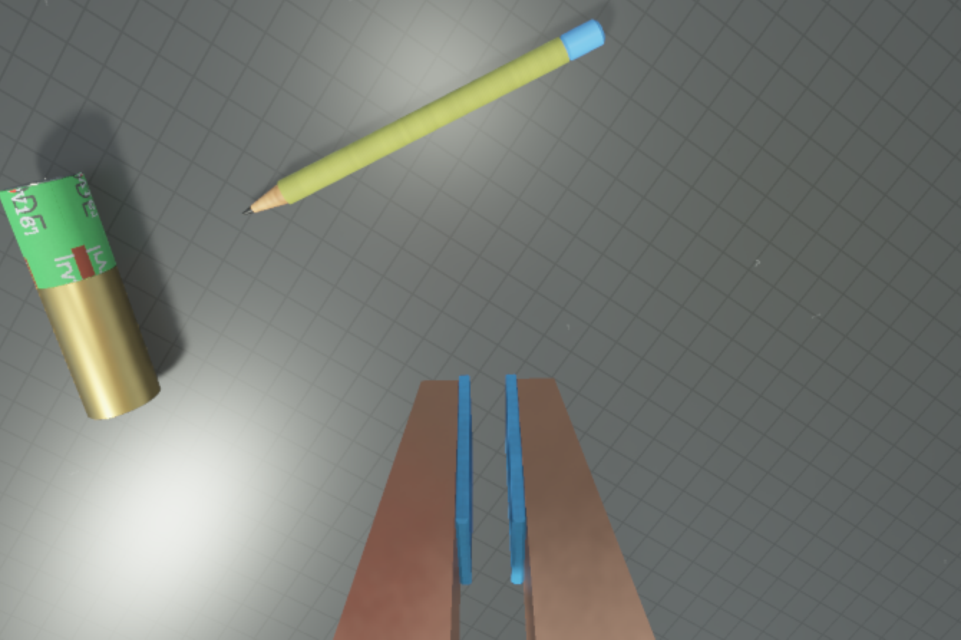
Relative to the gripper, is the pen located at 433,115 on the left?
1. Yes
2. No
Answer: 1. Yes
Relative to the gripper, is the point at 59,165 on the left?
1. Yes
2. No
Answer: 1. Yes
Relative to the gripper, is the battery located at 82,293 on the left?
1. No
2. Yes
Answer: 2. Yes
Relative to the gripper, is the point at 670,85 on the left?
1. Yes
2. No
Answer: 2. No
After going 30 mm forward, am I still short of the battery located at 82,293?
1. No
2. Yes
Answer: 2. Yes
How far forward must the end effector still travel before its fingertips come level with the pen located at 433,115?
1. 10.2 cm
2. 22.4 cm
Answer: 1. 10.2 cm
